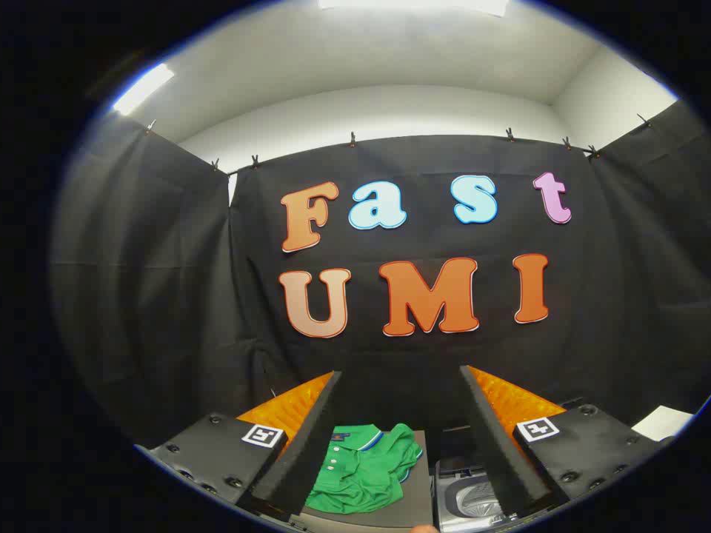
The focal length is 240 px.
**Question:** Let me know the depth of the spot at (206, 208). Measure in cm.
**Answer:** It's 82.6 centimetres away.

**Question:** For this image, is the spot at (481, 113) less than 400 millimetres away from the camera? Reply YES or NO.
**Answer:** NO

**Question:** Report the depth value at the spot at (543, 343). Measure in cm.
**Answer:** Around 74.3 centimetres.

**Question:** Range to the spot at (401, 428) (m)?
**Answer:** That's 0.426 metres.

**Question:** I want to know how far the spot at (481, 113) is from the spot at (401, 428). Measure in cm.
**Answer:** It comes to 177.2 centimetres.

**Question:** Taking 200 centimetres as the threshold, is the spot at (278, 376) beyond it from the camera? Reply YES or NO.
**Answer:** NO

